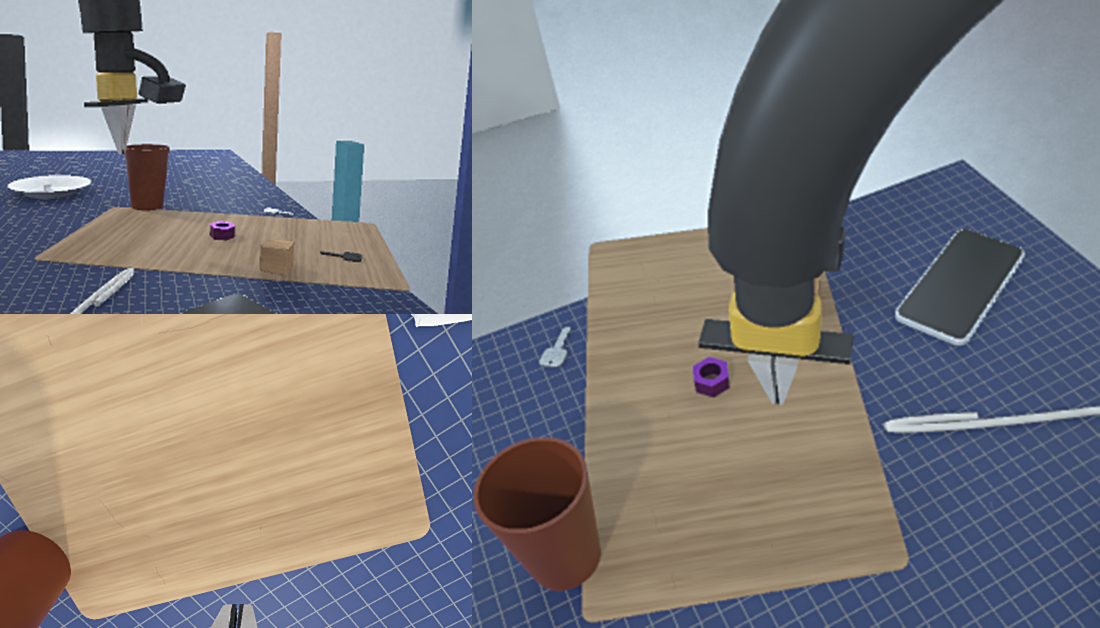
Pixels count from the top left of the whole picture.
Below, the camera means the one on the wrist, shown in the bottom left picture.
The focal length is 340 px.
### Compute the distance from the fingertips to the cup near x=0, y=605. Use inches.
6.3 in.

